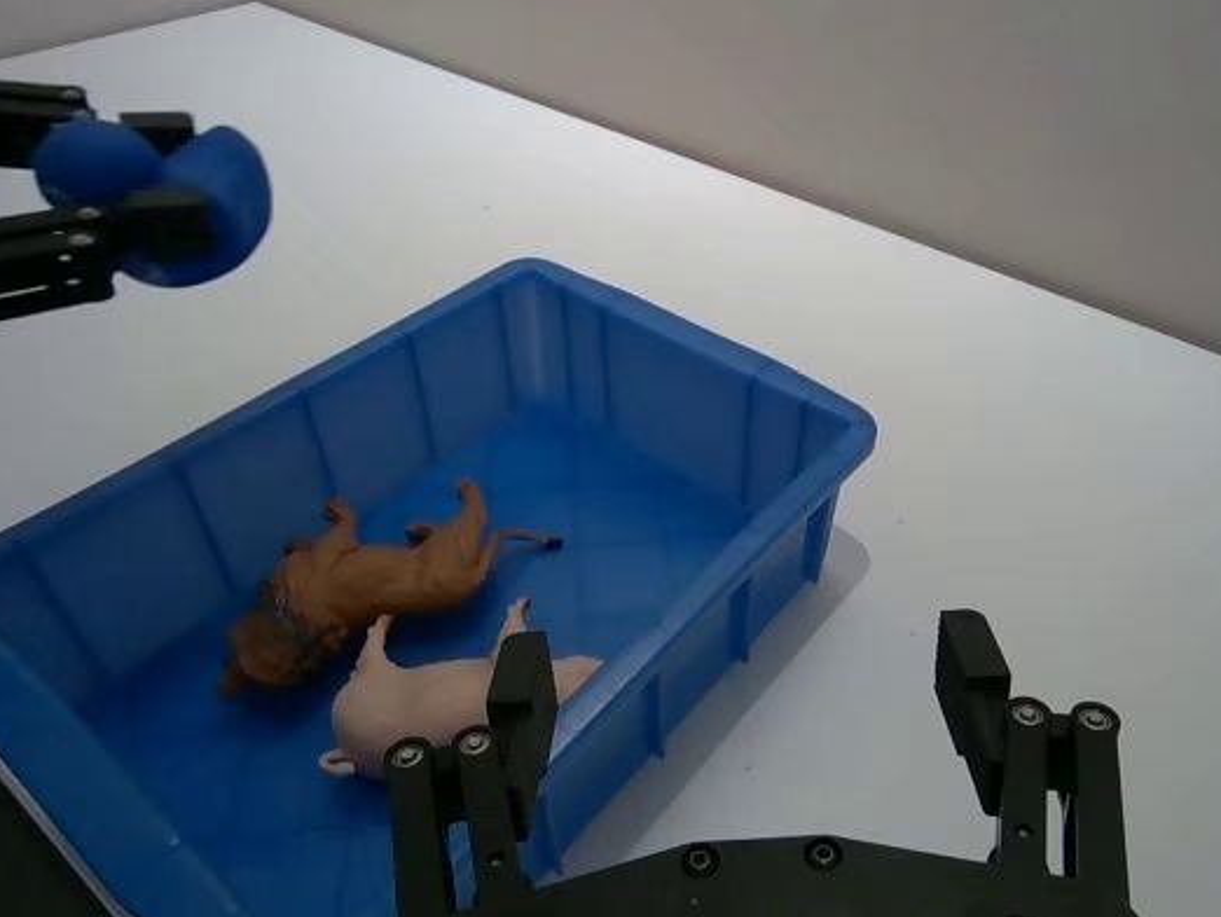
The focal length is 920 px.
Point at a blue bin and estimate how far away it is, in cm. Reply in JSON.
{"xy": [770, 462], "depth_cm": 36.1}
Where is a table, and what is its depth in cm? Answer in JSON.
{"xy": [1191, 529], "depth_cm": 39.0}
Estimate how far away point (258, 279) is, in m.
0.510
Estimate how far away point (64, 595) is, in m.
0.281
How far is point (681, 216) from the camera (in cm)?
57.8
